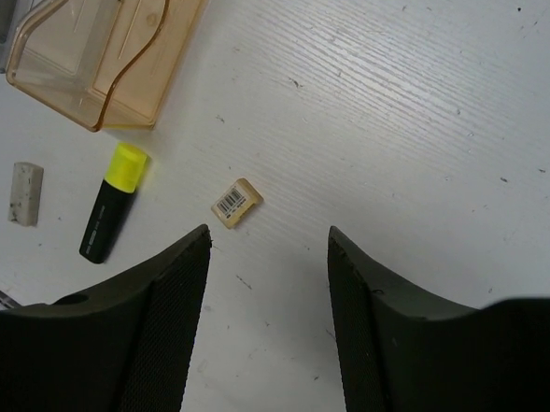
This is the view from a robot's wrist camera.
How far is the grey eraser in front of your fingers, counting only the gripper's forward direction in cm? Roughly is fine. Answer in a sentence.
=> That'd be 12 cm.
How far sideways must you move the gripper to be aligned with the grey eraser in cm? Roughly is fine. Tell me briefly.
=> 22 cm to the left, approximately.
